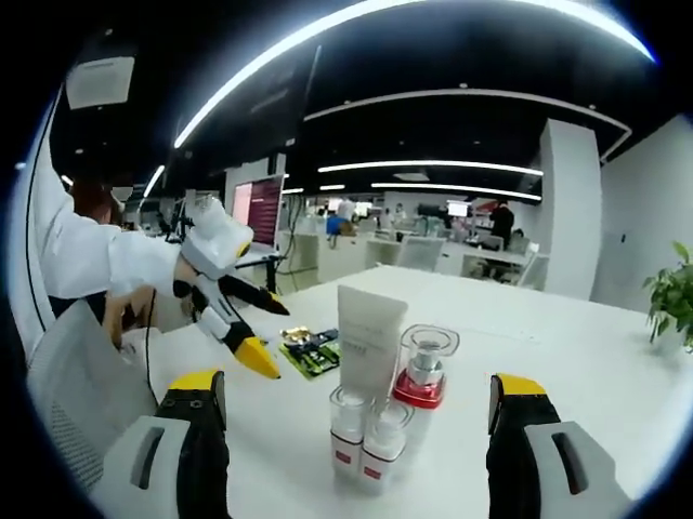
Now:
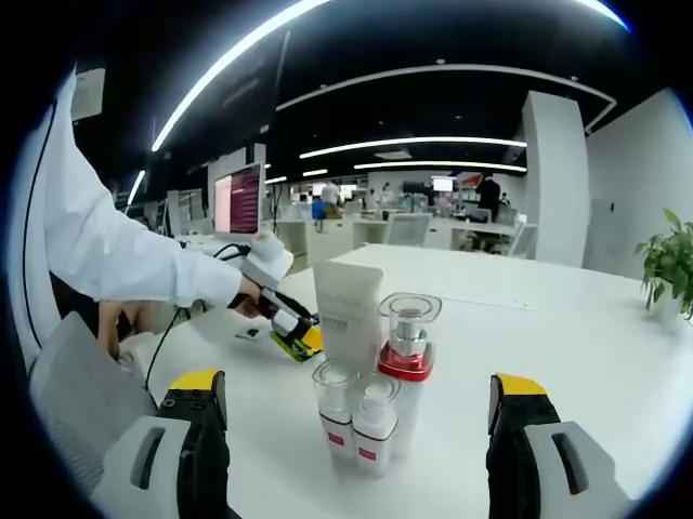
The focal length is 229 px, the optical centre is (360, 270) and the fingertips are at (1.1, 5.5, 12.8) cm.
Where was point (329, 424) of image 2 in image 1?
[339, 443]
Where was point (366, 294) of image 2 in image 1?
[388, 324]
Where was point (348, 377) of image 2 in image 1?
[364, 401]
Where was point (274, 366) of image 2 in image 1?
[281, 378]
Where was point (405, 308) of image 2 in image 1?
[425, 340]
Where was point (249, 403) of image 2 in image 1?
[255, 412]
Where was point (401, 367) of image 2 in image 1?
[415, 394]
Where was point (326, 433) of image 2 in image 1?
[334, 450]
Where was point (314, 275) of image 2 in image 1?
[338, 299]
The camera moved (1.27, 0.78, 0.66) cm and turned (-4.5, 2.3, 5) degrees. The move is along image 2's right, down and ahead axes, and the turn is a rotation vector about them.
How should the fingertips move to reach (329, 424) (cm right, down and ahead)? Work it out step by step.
In image 1: (339, 443)
Lens distortion: too large to triangulate
Depth by eye ≈ 14.6 cm
Right of the camera ≈ -2.4 cm
Down from the camera ≈ 11.9 cm
From the fingertips = (right, down, depth) − fingertips = (-2.4, 11.9, 14.6) − (1.1, 5.5, 12.8) = (-3.5, 6.4, 1.8) cm
If I closed now, would that point be between the fingertips? no
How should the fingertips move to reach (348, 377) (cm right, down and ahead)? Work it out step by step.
In image 1: (364, 401)
Lens distortion: too large to triangulate
Depth by eye ≈ 14.0 cm
Right of the camera ≈ -0.8 cm
Down from the camera ≈ 7.2 cm
From the fingertips = (right, down, depth) − fingertips = (-0.8, 7.2, 14.0) − (1.1, 5.5, 12.8) = (-1.9, 1.7, 1.2) cm
If I closed now, would that point be between the fingertips? maybe
